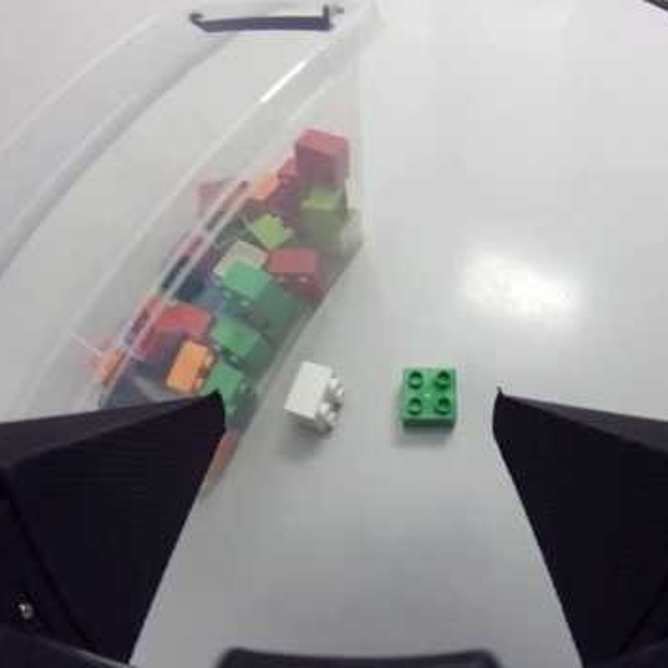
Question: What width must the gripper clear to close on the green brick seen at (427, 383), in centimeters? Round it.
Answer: 3 centimeters.

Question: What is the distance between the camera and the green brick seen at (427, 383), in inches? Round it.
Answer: 10 inches.

